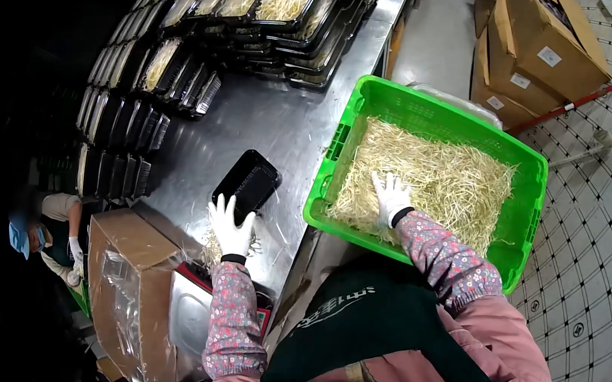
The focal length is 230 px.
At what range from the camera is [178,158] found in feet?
2.47

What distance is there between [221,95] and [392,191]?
64.0 centimetres

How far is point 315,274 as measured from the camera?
1.41m

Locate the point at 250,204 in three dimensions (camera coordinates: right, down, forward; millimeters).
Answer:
(-154, 37, 637)

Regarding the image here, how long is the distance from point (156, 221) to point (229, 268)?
20.35 inches

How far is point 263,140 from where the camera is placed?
664 millimetres

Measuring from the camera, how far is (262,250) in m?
0.62

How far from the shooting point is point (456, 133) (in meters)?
0.55

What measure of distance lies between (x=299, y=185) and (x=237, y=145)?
24.8 centimetres

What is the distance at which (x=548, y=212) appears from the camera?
69.7cm

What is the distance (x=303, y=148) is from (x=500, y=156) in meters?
0.59

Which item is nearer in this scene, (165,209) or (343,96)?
(343,96)

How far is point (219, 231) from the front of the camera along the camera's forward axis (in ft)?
1.72

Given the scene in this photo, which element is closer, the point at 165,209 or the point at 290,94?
the point at 290,94

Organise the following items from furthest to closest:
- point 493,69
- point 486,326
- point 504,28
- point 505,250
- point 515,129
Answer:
point 515,129, point 493,69, point 504,28, point 505,250, point 486,326

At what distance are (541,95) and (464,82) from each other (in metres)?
0.62

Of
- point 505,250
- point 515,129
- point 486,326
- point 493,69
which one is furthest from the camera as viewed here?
point 515,129

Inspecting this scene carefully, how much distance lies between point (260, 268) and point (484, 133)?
71.0cm

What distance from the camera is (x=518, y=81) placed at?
0.71 m

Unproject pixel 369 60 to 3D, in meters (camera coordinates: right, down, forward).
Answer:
(0.181, -0.397, 0.607)

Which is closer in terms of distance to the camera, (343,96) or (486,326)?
(486,326)

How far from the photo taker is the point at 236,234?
50.7 cm

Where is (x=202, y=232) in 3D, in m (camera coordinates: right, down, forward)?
(-0.330, 0.130, 0.678)
